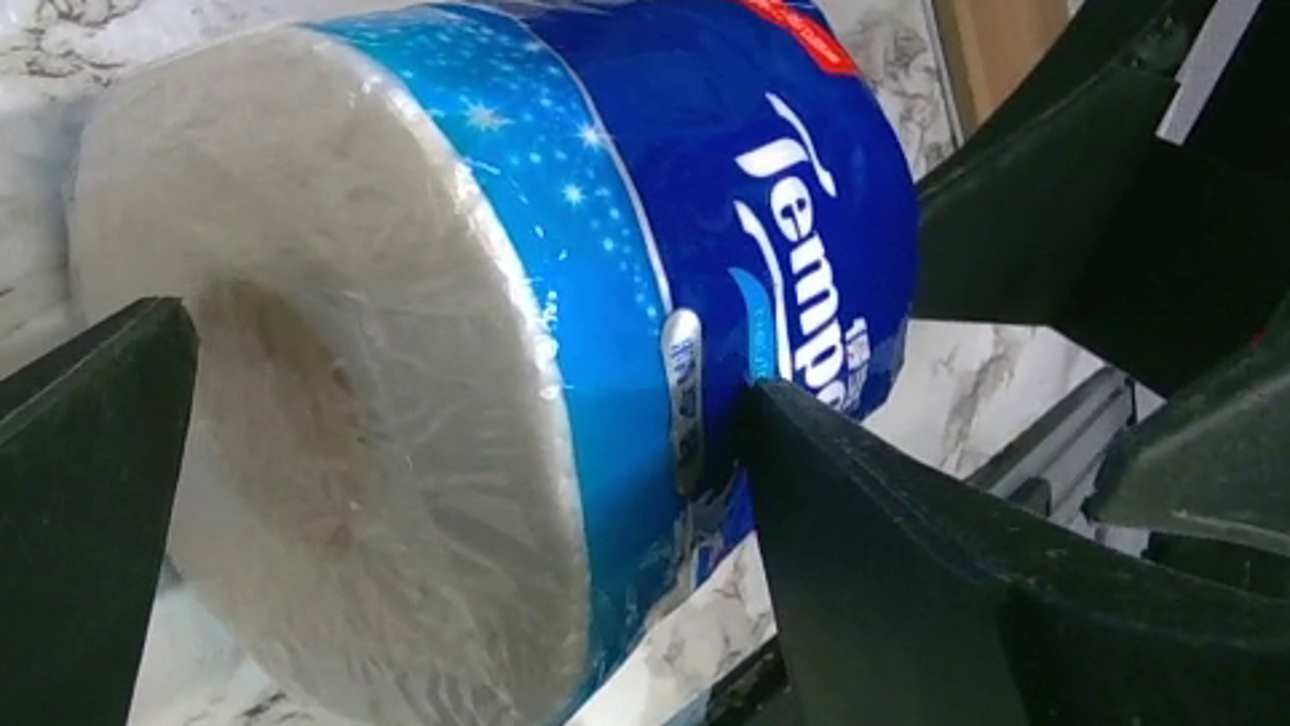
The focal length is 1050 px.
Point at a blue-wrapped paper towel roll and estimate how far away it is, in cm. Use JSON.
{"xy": [488, 247], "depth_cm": 11.5}
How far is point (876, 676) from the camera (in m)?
0.099
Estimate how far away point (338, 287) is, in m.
0.129
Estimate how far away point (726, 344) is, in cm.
13.8
